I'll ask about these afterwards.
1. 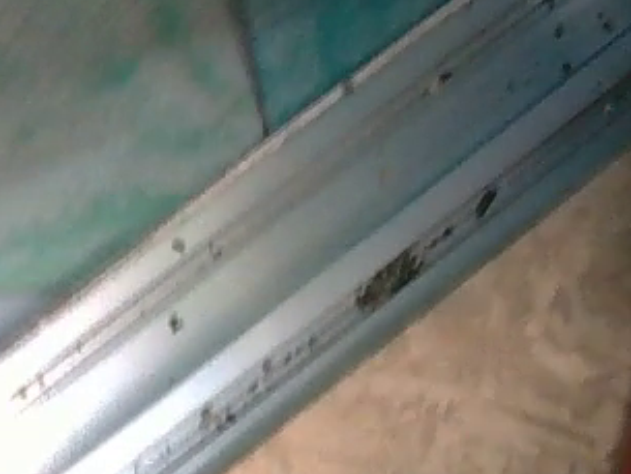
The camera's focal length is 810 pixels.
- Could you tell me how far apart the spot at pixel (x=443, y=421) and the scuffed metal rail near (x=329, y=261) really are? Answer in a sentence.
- The distance separating the spot at pixel (x=443, y=421) and the scuffed metal rail near (x=329, y=261) is roughly 0.051 m.
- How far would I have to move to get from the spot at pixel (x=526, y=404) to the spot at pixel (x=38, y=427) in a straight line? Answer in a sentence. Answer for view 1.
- The straight-line distance between the spot at pixel (x=526, y=404) and the spot at pixel (x=38, y=427) is 0.127 m.
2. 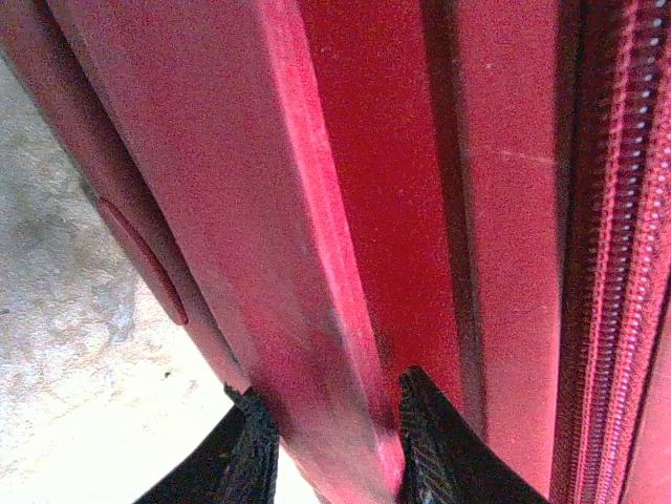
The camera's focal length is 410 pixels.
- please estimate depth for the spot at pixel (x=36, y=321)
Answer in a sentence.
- The spot at pixel (x=36, y=321) is at a depth of 0.101 m.
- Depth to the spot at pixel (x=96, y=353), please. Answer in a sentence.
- From where the picture was taken, the spot at pixel (x=96, y=353) is about 0.116 m away.
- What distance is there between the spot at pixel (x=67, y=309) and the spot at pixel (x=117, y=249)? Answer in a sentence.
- From the spot at pixel (x=67, y=309) to the spot at pixel (x=117, y=249) it is 0.021 m.
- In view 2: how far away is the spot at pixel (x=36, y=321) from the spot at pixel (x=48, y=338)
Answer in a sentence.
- The 3D distance between the spot at pixel (x=48, y=338) and the spot at pixel (x=36, y=321) comes to 0.006 m.
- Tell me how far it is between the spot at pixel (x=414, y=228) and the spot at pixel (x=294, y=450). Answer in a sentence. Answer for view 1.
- The spot at pixel (x=294, y=450) lies at a distance from the spot at pixel (x=414, y=228) of about 0.066 m.
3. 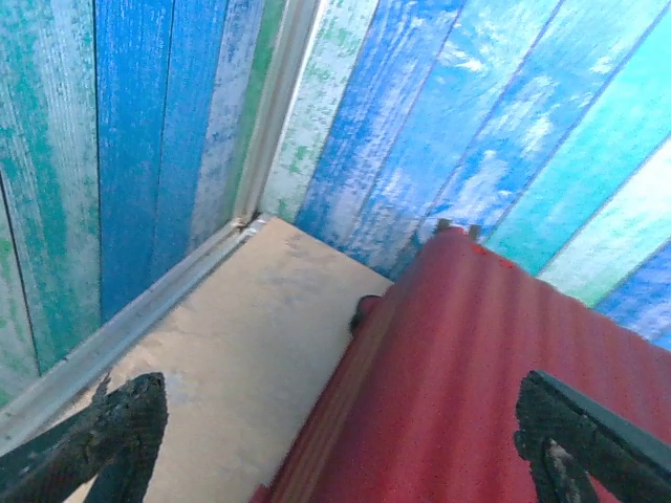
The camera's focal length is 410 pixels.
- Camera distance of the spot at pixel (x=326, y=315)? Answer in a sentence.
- The distance between the camera and the spot at pixel (x=326, y=315) comes out to 0.587 m.
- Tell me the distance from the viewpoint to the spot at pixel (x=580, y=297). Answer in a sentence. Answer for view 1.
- Measured from the camera, the spot at pixel (x=580, y=297) is 0.204 m away.
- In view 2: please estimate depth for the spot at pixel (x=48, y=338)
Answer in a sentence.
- The distance from the camera to the spot at pixel (x=48, y=338) is 0.104 m.
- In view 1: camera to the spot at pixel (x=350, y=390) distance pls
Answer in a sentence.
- Measured from the camera, the spot at pixel (x=350, y=390) is 0.205 m away.
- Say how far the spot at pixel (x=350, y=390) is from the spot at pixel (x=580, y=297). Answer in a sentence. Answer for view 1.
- The estimated distance from the spot at pixel (x=580, y=297) to the spot at pixel (x=350, y=390) is 0.064 m.
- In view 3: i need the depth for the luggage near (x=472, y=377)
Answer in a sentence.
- The luggage near (x=472, y=377) appears at a camera distance of 0.261 m.
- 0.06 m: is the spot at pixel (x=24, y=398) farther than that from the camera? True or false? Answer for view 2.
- true
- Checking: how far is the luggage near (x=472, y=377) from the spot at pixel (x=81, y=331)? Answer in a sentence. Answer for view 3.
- The real-world distance between the luggage near (x=472, y=377) and the spot at pixel (x=81, y=331) is approximately 0.426 m.
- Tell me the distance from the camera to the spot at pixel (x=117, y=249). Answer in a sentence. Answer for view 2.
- From the lens, the spot at pixel (x=117, y=249) is about 0.120 m away.
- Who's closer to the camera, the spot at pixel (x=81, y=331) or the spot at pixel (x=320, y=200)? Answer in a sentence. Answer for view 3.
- Comparing the spot at pixel (x=81, y=331) and the spot at pixel (x=320, y=200), the smaller distance from the camera belongs to the spot at pixel (x=81, y=331).
